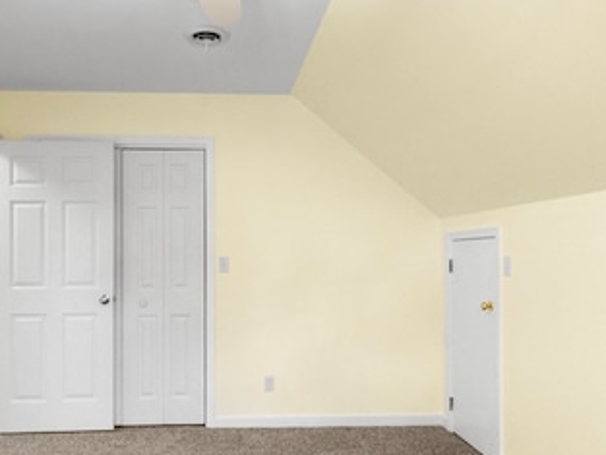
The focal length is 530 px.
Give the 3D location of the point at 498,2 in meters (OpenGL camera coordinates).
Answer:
(0.62, 0.72, -1.86)

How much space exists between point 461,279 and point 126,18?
2494 millimetres

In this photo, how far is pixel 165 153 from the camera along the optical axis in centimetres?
370

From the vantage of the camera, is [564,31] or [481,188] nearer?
[564,31]

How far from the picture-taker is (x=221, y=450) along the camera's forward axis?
10.2 ft

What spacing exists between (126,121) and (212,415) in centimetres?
212

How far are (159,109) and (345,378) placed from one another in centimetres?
227

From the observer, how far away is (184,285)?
3.65 metres

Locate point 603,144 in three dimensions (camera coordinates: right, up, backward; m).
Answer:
(1.06, 0.29, -2.07)

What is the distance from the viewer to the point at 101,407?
336cm

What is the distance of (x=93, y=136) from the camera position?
356 centimetres

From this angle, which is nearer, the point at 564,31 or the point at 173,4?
the point at 564,31

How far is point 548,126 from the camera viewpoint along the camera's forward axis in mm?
2202

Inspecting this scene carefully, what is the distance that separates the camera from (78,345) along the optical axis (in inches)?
133

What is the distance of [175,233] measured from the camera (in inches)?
145

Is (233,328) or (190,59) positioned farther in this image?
(233,328)

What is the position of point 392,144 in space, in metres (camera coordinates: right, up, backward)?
(0.52, 0.49, -3.33)

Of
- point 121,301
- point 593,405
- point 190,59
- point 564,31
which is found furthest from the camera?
point 121,301

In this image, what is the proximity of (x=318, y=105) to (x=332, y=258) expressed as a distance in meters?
1.04

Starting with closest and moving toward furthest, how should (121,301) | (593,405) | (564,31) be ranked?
(564,31)
(593,405)
(121,301)

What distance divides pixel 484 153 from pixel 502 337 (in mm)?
1036

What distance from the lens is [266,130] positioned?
374 centimetres

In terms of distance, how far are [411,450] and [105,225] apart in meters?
2.42
